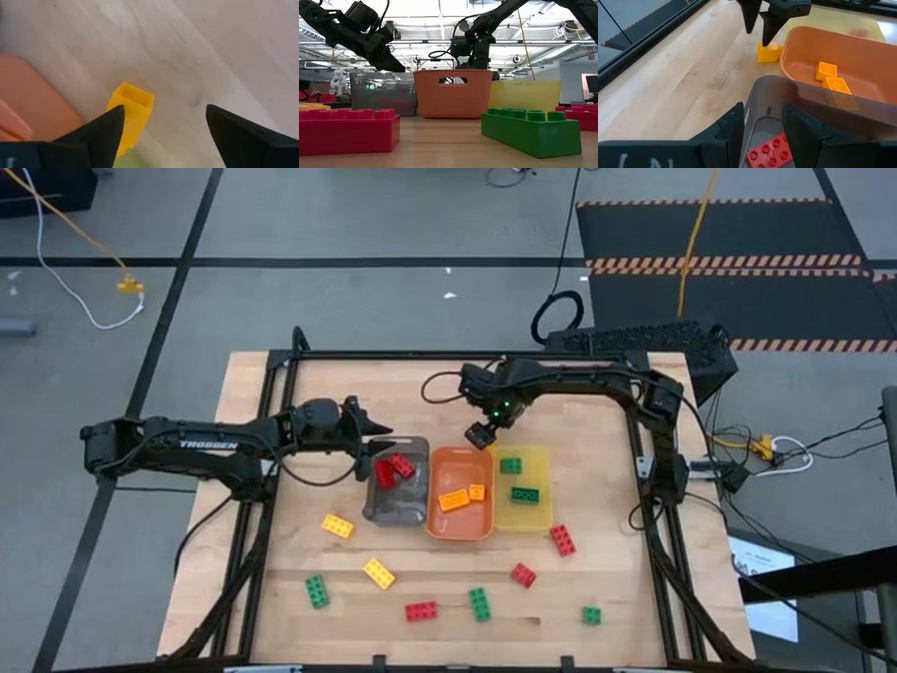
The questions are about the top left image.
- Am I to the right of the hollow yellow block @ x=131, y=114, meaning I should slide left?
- Yep.
